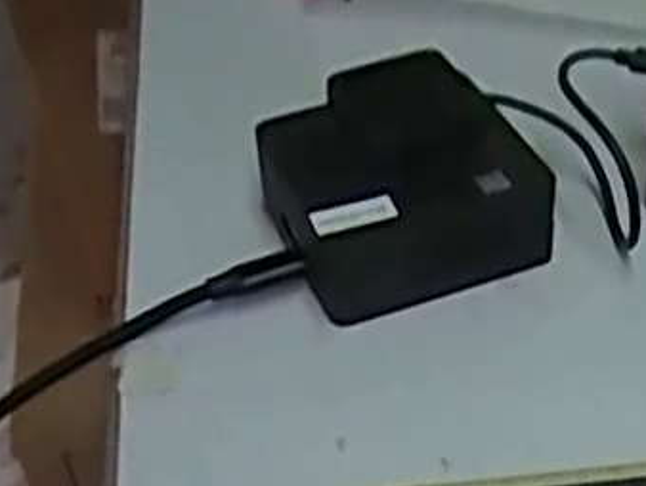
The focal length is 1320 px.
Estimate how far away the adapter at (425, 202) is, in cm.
42.4
